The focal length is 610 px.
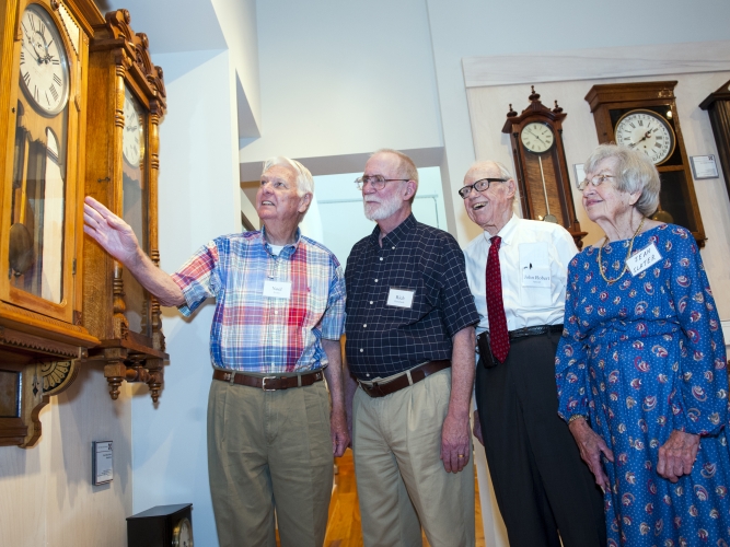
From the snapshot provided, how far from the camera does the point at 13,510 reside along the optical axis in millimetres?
1681

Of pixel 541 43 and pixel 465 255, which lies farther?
pixel 541 43

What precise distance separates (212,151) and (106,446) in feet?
4.39

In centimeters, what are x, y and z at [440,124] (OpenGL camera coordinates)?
(47, 93, -381)

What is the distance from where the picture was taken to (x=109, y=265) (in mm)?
1909

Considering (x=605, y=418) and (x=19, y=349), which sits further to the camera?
(x=605, y=418)

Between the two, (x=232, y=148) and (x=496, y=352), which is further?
(x=232, y=148)

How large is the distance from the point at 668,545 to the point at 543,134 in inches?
96.2

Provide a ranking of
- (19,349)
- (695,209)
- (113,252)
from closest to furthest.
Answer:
1. (19,349)
2. (113,252)
3. (695,209)

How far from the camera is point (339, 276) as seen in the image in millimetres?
2288

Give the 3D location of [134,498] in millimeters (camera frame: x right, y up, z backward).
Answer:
(-930, -906, -2461)

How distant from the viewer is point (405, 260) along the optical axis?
2.13m

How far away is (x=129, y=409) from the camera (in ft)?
8.26

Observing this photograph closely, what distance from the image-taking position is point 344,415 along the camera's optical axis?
2.21 m

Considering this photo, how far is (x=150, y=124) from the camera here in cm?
239

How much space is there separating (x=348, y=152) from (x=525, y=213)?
116cm

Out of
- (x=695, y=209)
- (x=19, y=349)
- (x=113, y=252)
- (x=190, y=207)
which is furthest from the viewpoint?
(x=695, y=209)

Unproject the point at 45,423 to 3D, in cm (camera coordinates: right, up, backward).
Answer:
(-99, -46, -188)

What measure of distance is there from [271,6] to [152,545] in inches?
132

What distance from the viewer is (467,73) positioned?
373 centimetres

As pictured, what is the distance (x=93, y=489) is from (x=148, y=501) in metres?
0.35

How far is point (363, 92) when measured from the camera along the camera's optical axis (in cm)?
393

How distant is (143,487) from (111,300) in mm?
980
